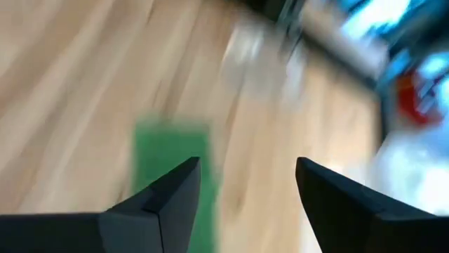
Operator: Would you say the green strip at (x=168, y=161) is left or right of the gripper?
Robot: left
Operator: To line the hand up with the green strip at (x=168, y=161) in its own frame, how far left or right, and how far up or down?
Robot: left 8.4 cm; down 8.0 cm
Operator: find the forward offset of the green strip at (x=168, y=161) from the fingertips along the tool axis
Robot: 14.7 cm
